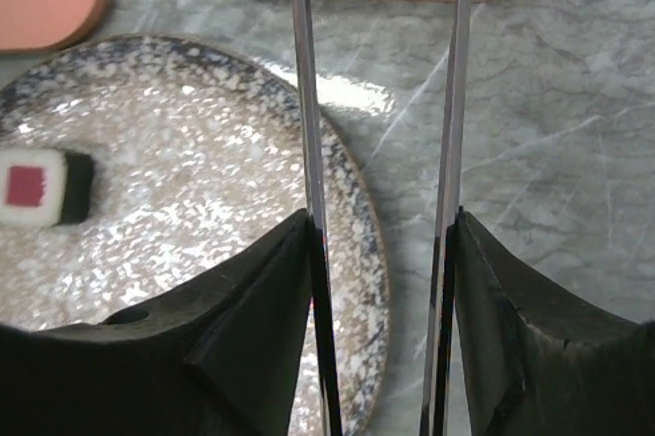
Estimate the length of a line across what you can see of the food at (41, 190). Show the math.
Physical size ≈ 3.9 cm
Opposite edges: (40, 225), (44, 149)
Apparent size = √((44 - 40)² + (225 - 149)²) = 76 px
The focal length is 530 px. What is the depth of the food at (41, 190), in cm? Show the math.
Depth = focal length × physical size / apparent size = 530 × 3.9 / 76 = 27.2 cm
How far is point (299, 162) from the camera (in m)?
0.276
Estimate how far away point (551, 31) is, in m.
0.275
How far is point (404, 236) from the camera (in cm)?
27.8
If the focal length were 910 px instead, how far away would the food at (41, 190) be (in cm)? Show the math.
Depth = focal length × physical size / apparent size = 910 × 3.9 / 76 = 46.7 cm
